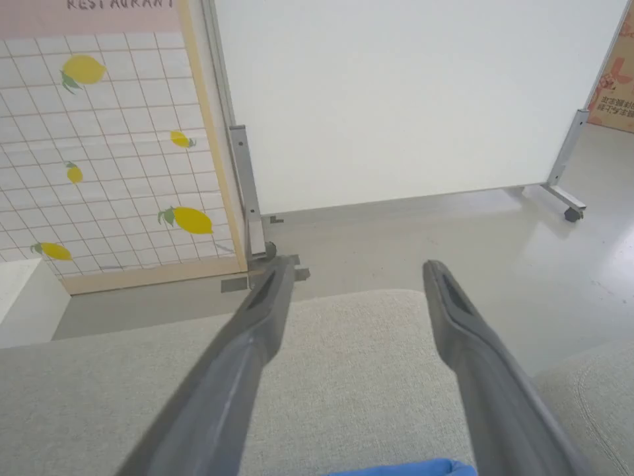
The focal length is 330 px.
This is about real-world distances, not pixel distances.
1. Measure the spot at (x=316, y=270) to the spot at (x=317, y=138), straight line.
around 389 mm
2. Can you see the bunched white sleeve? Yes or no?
no
3. Are the camera and the white board located at (x=401, y=98) less than 2000 mm apart? Yes or no?
yes
4. Who's farther from the camera here, the spot at (x=53, y=48) or the spot at (x=96, y=419)?
the spot at (x=53, y=48)
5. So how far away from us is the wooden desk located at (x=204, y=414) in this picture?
not in view
6. How far is the floor located at (x=519, y=244) to the spot at (x=395, y=178)?
around 460 mm
